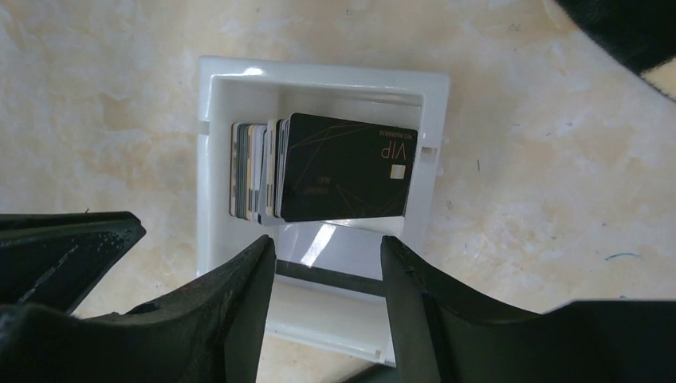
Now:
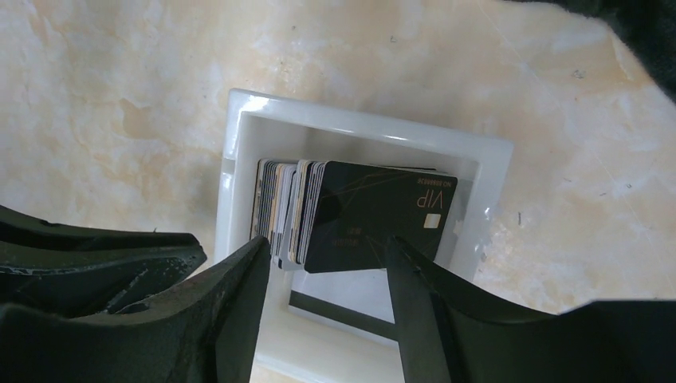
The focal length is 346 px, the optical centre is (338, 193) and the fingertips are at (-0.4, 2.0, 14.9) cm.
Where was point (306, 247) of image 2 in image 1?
[280, 199]
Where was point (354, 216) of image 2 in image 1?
[322, 166]
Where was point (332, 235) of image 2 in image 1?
[303, 184]
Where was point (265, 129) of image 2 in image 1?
[236, 95]
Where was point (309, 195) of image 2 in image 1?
[280, 151]
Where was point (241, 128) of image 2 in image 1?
[213, 92]
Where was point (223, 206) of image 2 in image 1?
[201, 170]
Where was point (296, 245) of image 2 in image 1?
[273, 199]
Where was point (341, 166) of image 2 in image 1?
[305, 118]
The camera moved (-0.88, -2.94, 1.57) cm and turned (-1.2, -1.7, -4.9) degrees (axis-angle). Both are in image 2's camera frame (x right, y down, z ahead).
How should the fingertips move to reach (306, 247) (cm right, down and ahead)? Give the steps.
Match in image 1: (280, 199)
Lens distortion: small
Without the rotation = (280, 199) rotated by (1.2, 1.7, 4.9) degrees = (291, 187)
Shift in y = 187 − 247 = -60 px
Pixels from centre = 187 − 193 = -6 px
Depth = (focal length × move down − pixels from centre × move ahead) ÷ shift = (346 × (-2.94) − (-6) × 1.57) ÷ (-60) = (-1017.24 − (-9.42)) ÷ (-60) = -1007.82 ÷ (-60) = 16.8 cm
Right of the camera = (x − centre x) × depth ÷ focal length = (306 − 338) × 16.8 ÷ 346 = -1.6 cm
Down from the camera = (y − centre y) × depth ÷ focal length = (247 − 193) × 16.8 ÷ 346 = 2.6 cm
From the fingertips = (right, down, depth) − fingertips = (-1.6, 2.6, 16.8) − (-0.4, 2.0, 14.9) = (-1.2, 0.6, 1.9) cm
Between the fingers? no
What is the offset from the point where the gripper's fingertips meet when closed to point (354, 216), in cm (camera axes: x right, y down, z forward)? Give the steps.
Match in image 1: (322, 166)
Lens distortion: small
Without the rotation = (322, 166) rotated by (1.2, 1.7, 4.9) degrees = (335, 158)
Shift in y = 158 − 216 = -58 px
Pixels from centre = 158 − 193 = -35 px
Depth = (focal length × move down − pixels from centre × move ahead) ÷ shift = (346 × (-2.94) − (-35) × 1.57) ÷ (-58) = (-1017.24 − (-54.95)) ÷ (-58) = -962.29 ÷ (-58) = 16.6 cm
Right of the camera = (x − centre x) × depth ÷ focal length = (354 − 338) × 16.6 ÷ 346 = 0.8 cm
Down from the camera = (y − centre y) × depth ÷ focal length = (216 − 193) × 16.6 ÷ 346 = 1.1 cm
From the fingertips = (right, down, depth) − fingertips = (0.8, 1.1, 16.6) − (-0.4, 2.0, 14.9) = (1.2, -0.9, 1.7) cm
Between the fingers? no
